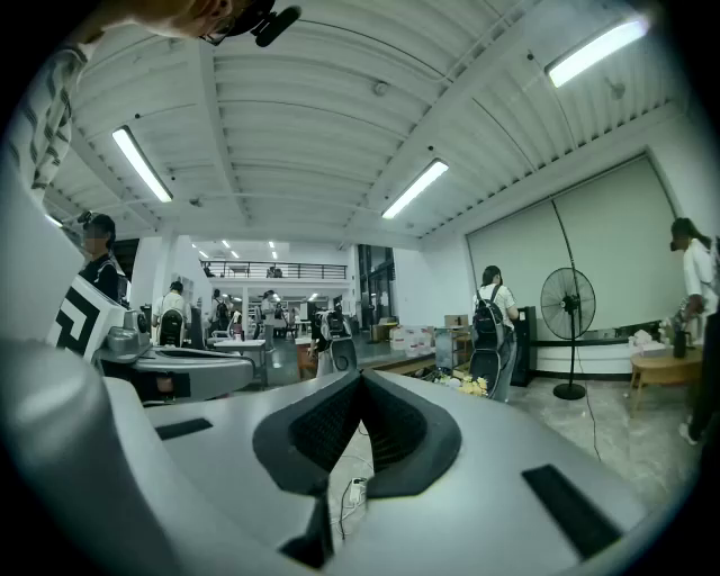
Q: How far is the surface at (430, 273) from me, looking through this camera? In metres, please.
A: 3.789 metres
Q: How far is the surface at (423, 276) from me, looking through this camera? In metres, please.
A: 4.003 metres
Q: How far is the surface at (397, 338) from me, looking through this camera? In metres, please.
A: 3.623 metres
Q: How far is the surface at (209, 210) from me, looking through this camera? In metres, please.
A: 2.072 metres
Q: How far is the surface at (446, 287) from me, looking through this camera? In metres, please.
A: 3.377 metres
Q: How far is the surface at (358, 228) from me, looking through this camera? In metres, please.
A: 3.296 metres
